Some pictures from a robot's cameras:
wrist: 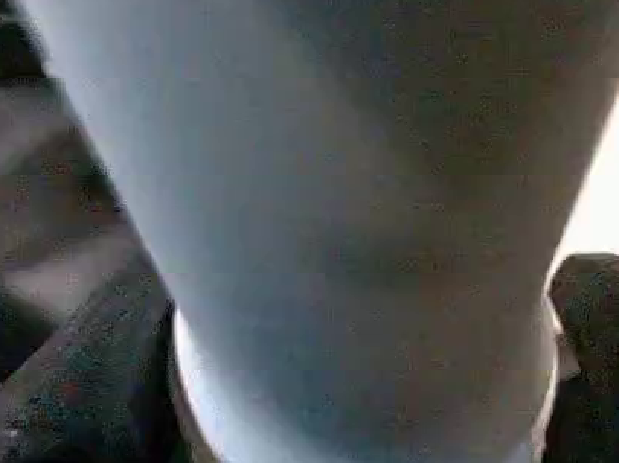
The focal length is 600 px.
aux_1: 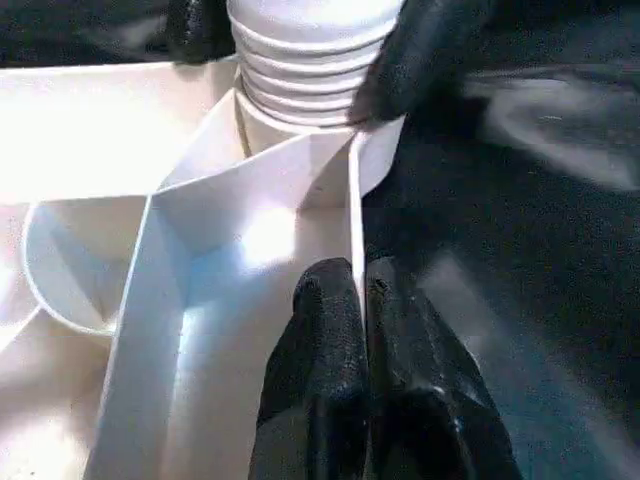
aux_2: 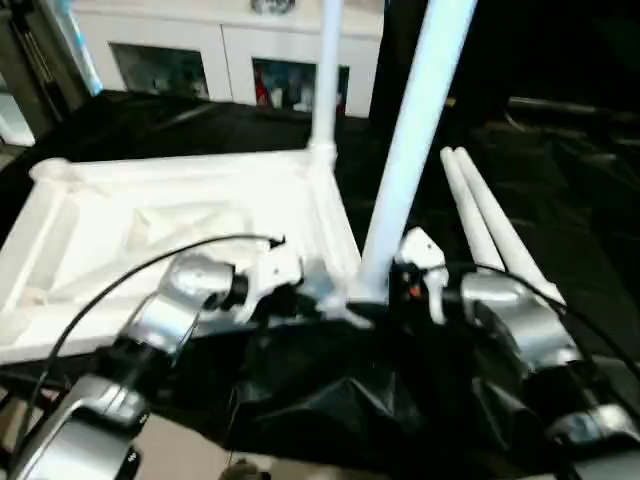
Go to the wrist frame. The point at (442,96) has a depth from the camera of 4 centimetres.
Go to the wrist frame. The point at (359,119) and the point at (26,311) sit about 15 centimetres from each other.
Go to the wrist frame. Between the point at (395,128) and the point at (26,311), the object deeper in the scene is the point at (26,311).
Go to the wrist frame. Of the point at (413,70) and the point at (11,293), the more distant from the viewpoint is the point at (11,293).
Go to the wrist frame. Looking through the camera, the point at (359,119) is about 4 centimetres away.
